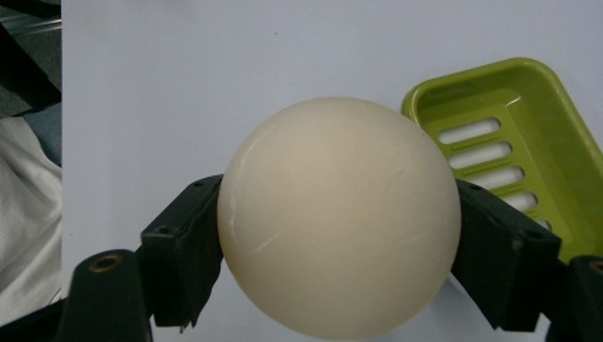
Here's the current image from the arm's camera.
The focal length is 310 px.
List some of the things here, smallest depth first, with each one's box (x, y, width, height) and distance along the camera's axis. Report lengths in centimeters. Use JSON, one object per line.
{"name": "green plastic soap dish", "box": [401, 58, 202, 204], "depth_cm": 19.8}
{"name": "white cloth", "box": [0, 118, 63, 207], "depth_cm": 30.2}

